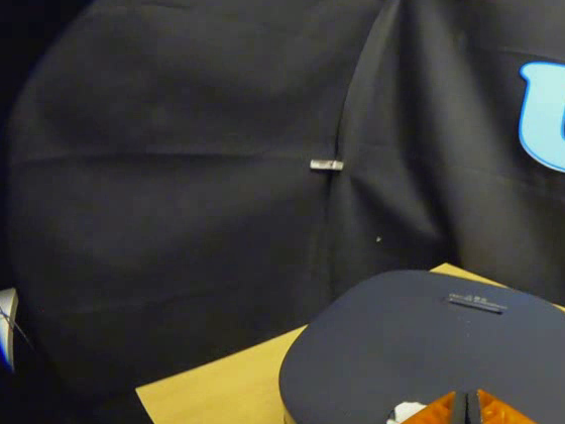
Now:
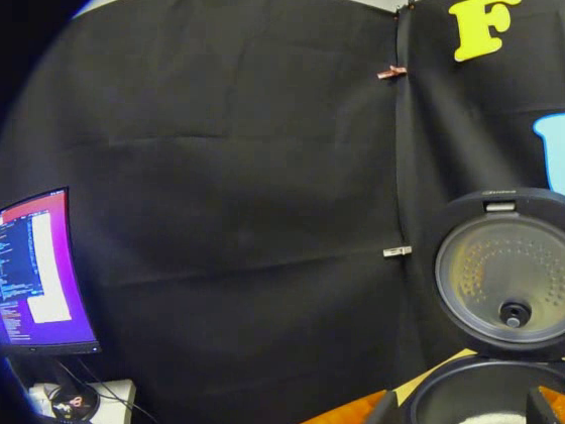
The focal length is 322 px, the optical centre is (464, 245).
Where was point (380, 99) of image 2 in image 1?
[364, 7]
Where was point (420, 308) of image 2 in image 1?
[336, 236]
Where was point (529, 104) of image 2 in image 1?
[524, 47]
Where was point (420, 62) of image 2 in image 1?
out of view
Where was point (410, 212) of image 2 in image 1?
[353, 125]
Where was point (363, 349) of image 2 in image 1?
[259, 276]
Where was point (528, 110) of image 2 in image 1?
[520, 52]
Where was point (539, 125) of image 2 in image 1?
[528, 69]
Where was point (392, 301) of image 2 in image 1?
[306, 221]
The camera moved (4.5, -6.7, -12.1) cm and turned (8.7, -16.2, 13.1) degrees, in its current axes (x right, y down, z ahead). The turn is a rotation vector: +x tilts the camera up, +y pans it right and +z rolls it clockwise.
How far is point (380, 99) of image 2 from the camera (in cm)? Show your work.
Same point in image 1: (364, 7)
Lens distortion: too large to triangulate
Estimated depth ~ 101.1 cm
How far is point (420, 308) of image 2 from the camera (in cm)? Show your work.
Same point in image 1: (336, 236)
Lens distortion: too large to triangulate
Estimated depth ~ 111.1 cm
